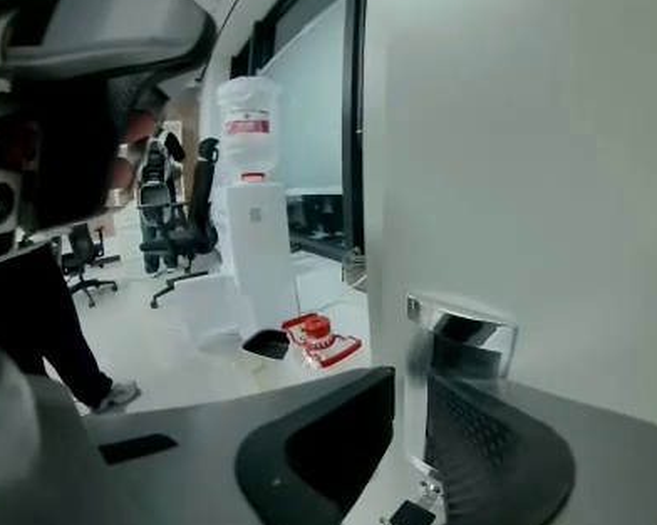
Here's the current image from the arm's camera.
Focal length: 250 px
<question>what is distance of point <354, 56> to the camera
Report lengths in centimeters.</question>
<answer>99.8 cm</answer>
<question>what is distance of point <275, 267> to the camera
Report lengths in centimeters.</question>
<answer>130.3 cm</answer>
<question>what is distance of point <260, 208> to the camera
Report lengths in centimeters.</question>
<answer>116.9 cm</answer>
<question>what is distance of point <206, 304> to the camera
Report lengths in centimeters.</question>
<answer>144.3 cm</answer>
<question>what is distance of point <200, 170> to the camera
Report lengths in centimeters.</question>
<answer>189.5 cm</answer>
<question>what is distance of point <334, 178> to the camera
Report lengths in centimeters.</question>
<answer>149.6 cm</answer>
